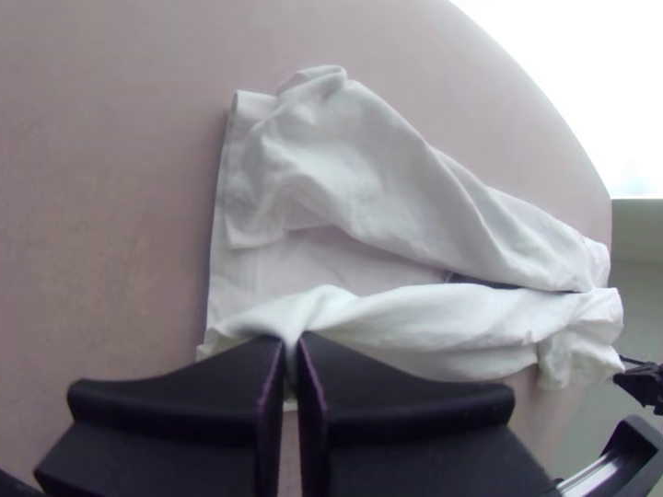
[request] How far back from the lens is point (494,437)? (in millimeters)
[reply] 40 mm
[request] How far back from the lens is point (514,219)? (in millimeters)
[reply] 268 mm
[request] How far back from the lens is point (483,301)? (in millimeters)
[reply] 223 mm
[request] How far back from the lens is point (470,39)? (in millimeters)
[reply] 296 mm
